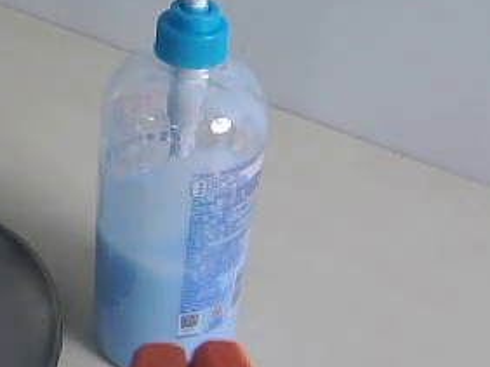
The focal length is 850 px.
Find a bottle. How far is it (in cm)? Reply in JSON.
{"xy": [186, 115], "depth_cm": 41.0}
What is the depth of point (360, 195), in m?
0.657
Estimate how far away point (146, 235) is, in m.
0.438
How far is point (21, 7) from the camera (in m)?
0.857
